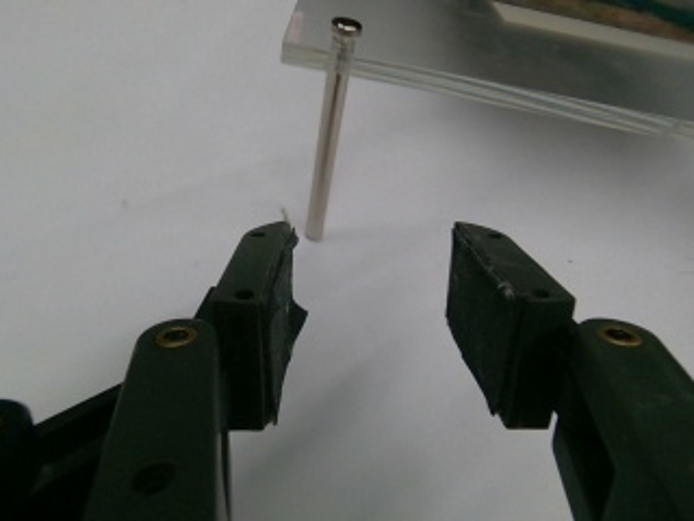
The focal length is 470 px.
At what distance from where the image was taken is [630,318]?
170mm

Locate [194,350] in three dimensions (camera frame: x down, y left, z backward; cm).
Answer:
(1.3, 2.3, -6.9)

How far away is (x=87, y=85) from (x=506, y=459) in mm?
204

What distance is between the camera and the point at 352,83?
0.734 ft

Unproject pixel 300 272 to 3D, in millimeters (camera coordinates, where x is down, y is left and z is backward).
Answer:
(4, 15, -155)

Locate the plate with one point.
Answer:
(558, 66)

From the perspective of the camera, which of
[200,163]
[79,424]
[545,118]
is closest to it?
[79,424]

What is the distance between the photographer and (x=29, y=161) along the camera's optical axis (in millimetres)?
162

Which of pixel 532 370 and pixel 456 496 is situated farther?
pixel 456 496

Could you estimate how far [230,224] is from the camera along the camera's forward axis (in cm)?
16.1

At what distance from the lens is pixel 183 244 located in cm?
15.4

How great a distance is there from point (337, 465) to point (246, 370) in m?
0.057

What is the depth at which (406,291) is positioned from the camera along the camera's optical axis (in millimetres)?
158

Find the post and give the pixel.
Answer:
(326,131)

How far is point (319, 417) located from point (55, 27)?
8.13 inches

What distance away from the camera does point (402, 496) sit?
0.120m

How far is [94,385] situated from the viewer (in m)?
0.122

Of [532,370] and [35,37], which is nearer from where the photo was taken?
[532,370]

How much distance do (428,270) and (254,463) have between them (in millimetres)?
85
